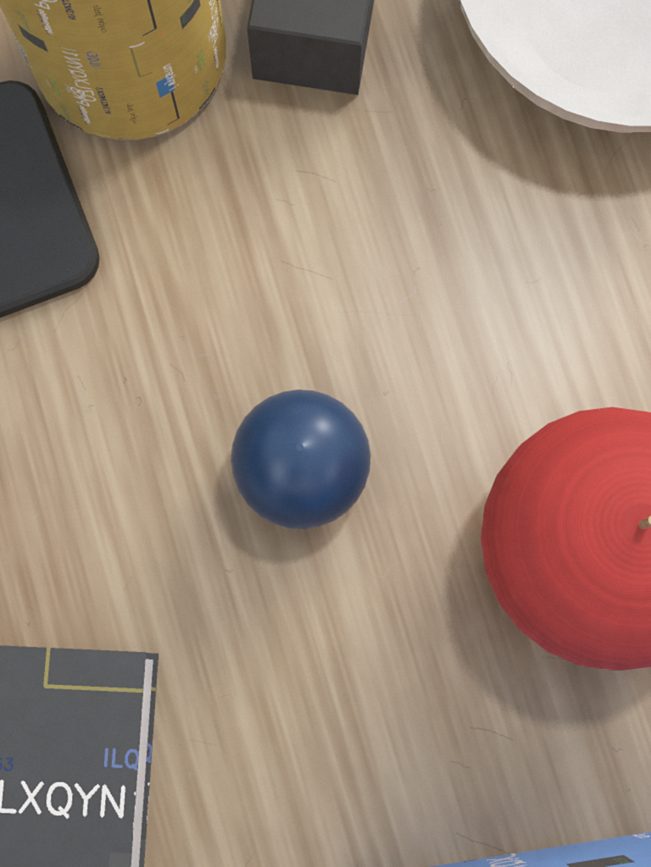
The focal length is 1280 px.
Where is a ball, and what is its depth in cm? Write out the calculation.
Position in the image: (300, 459)
Opposite edges: (230, 459), (370, 459)
Apparent size = 370 − 230 = 140 px
True size ≈ 4.2 cm
Distance = focal length × true size / apparent size = 1280 × 4.2 / 140 = 38.4 cm
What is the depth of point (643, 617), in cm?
34.0
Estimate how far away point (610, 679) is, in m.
0.40
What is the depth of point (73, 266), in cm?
41.5
